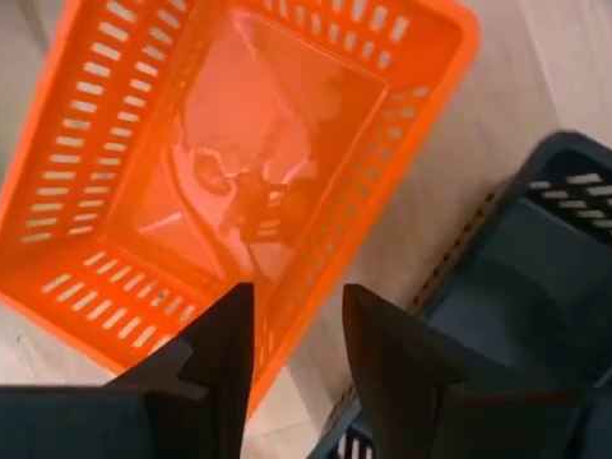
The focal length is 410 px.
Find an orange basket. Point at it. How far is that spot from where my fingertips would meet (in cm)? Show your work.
Where the fingertips would meet: pixel (302, 305), depth ≈ 11.0 cm
Orange basket: pixel (293, 324), depth ≈ 13.7 cm
Forward = object depth - fingertip depth = 13.7 - 11.0 = 2.7 cm
Right of the fingertips ≈ 0.0 cm
Down from the fingertips ≈ 1.1 cm
Distance = √(forward² + right² + down²) = √(2.7² + 0.0² + 1.1²) = 2.9 cm
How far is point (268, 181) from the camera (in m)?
0.184
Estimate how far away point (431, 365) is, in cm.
6.4
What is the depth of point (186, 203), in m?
0.193
